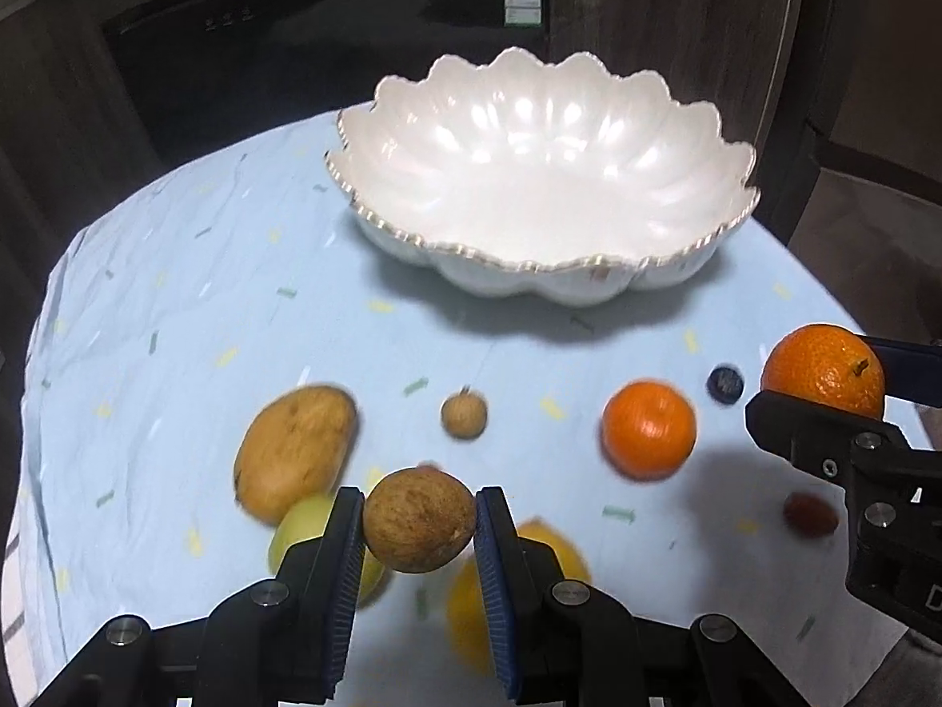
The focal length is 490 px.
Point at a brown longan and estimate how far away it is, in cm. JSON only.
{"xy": [465, 416], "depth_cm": 22.8}
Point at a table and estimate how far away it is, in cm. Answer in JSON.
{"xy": [169, 281], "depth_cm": 33.0}
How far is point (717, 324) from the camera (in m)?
0.255
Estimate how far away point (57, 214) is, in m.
0.503
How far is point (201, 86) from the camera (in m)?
0.548
